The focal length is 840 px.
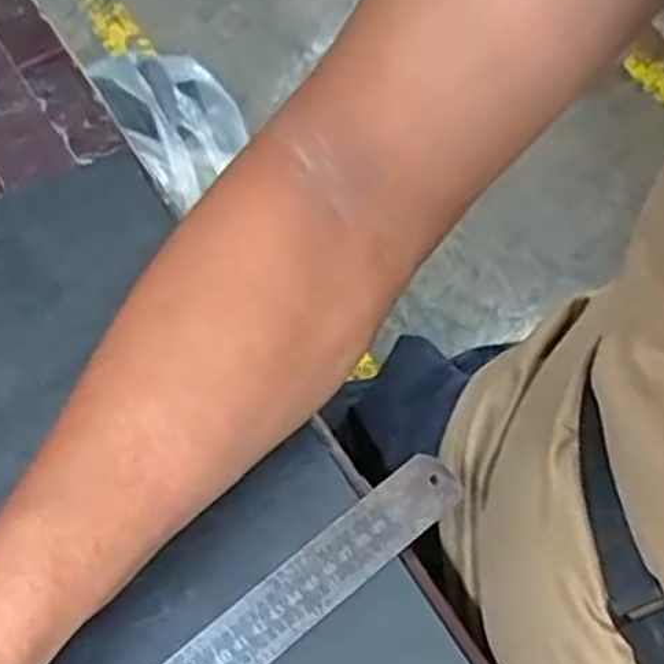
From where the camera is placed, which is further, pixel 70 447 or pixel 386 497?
pixel 386 497

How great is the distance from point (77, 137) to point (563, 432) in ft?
1.045

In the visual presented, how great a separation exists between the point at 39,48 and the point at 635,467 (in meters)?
0.430

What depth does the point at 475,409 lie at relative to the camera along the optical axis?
49.0cm

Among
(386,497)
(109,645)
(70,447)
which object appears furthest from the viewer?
(386,497)

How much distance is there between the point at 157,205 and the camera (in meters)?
0.458

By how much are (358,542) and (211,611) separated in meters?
0.070

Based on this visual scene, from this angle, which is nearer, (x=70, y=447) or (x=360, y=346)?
(x=70, y=447)

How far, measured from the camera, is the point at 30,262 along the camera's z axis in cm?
43.2

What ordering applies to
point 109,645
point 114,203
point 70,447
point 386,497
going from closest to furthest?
point 70,447, point 109,645, point 386,497, point 114,203

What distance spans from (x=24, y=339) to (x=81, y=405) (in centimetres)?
12.5

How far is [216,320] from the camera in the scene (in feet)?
1.047

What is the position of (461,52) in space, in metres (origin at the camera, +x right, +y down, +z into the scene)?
(0.040, -0.088, 0.292)

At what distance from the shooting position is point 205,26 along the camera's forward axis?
5.718 ft

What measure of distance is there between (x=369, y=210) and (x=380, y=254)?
0.023 m

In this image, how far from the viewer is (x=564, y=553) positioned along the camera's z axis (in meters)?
0.330

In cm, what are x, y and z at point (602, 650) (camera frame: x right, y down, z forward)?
(9.8, 11.7, 30.9)

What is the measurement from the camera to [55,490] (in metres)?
0.282

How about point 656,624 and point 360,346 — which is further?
point 360,346

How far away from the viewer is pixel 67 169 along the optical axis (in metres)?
0.479

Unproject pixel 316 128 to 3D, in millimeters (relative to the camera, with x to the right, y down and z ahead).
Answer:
(-7, -76, 331)

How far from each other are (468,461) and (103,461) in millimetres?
236

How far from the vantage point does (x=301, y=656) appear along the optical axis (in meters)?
0.333
